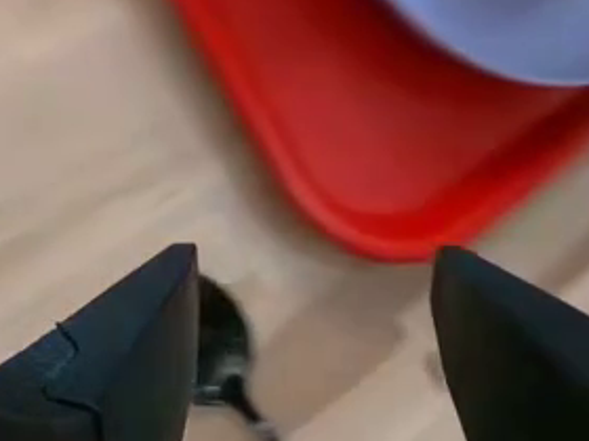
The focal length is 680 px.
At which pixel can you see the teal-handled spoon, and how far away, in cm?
(217,345), 28.7 cm

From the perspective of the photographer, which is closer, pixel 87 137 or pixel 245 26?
pixel 87 137

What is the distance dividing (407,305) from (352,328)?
0.101 feet

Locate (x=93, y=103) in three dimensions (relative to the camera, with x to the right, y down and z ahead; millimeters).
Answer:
(-84, -49, 278)

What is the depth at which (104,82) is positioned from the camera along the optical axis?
28.1cm

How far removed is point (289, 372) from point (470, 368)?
0.22 meters

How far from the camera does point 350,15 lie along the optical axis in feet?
1.07

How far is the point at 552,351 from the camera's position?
0.242 feet

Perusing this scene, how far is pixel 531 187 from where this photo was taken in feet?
1.11

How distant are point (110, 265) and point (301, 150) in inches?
3.89

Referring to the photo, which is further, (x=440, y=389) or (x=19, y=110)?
(x=440, y=389)

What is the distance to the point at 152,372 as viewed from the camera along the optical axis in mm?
77

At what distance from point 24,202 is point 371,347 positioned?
166 millimetres

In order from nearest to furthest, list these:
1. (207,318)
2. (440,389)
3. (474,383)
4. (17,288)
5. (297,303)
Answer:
1. (474,383)
2. (17,288)
3. (207,318)
4. (297,303)
5. (440,389)

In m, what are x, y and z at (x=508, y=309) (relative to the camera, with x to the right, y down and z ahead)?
(0.025, 0.011, 0.084)

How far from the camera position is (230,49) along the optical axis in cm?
28.4

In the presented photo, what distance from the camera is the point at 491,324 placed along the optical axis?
3.41 inches

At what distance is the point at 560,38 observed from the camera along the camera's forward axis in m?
0.35
